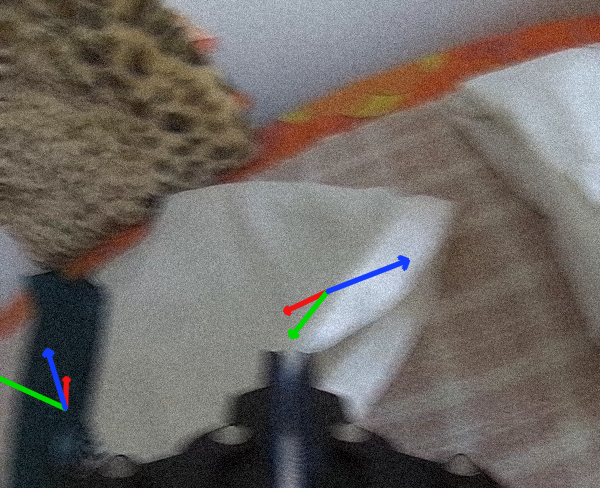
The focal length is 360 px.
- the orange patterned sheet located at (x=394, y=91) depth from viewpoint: 266 mm
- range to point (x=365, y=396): 143 mm
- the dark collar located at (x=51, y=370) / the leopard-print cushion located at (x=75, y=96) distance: 261 mm
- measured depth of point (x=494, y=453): 109 mm
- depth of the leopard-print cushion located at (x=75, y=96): 253 mm
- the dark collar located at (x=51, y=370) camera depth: 275 mm
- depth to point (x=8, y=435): 280 mm
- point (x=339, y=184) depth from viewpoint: 223 mm
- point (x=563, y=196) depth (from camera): 108 mm
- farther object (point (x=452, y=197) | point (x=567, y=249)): point (x=452, y=197)
